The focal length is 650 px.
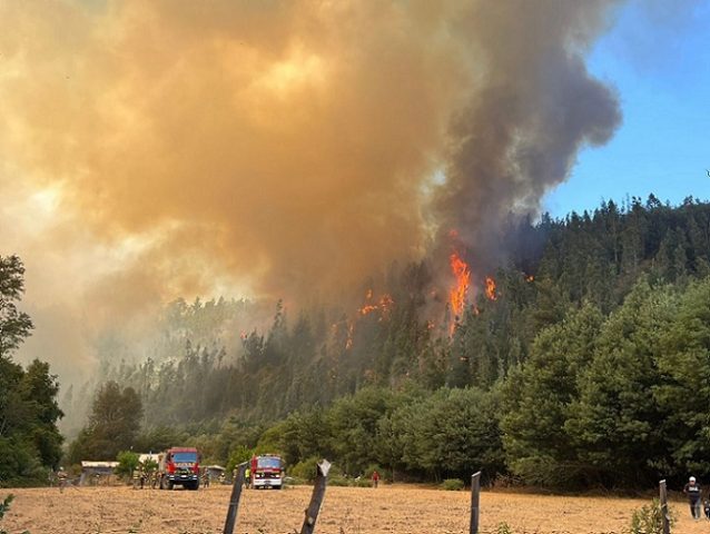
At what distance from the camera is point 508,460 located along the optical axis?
64.3 metres

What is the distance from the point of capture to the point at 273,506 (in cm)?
3953

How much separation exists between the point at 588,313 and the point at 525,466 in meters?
14.8

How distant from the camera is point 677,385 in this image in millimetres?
45594

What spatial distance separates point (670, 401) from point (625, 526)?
20072mm

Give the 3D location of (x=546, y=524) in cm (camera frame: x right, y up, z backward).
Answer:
(864, -1159, -2939)

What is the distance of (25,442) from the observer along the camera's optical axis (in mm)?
77375

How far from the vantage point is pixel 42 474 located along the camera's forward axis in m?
70.5

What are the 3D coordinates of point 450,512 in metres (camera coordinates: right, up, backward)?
(5.47, -14.10, -37.53)

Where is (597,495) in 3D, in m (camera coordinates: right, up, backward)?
(20.04, -18.94, -54.09)

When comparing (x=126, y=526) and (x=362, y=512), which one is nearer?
(x=126, y=526)

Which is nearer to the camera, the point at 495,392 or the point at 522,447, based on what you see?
the point at 522,447

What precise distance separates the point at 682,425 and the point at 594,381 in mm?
6705

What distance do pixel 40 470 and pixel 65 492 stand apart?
18.4 metres

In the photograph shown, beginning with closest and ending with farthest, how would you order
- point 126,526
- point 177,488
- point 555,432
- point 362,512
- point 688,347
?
1. point 126,526
2. point 362,512
3. point 688,347
4. point 555,432
5. point 177,488

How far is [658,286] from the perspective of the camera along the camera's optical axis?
197ft

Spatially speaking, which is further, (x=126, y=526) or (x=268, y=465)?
(x=268, y=465)

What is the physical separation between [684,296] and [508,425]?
62.1 feet

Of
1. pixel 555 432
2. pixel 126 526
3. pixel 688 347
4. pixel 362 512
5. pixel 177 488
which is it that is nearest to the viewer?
pixel 126 526

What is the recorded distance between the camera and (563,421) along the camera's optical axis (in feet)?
177

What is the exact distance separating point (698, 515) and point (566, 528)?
407 inches

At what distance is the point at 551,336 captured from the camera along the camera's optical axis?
59.4 meters

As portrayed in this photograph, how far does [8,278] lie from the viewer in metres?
58.7
